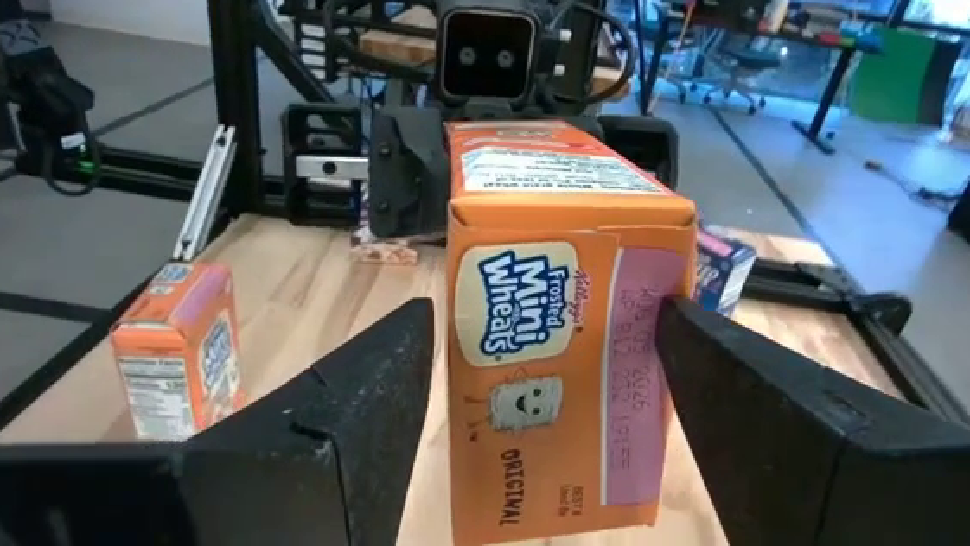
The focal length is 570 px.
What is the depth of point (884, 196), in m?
3.110
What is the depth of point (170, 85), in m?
2.958
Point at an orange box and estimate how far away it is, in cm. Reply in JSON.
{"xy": [573, 249], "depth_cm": 10.4}
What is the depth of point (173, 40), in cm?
369.7
